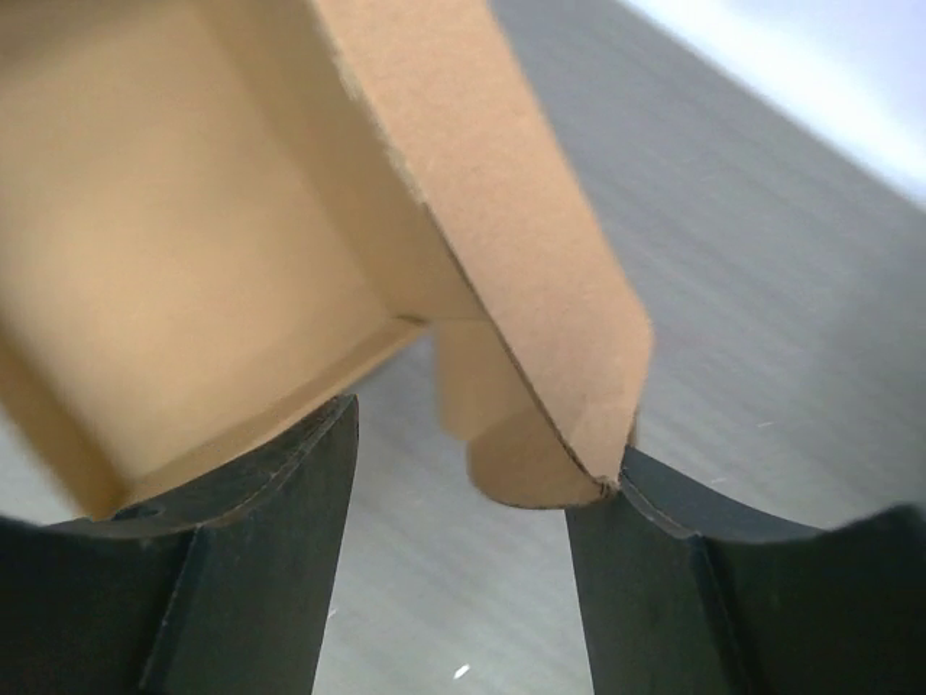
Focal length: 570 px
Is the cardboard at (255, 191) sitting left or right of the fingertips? left
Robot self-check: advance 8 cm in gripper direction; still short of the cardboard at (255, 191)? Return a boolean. true
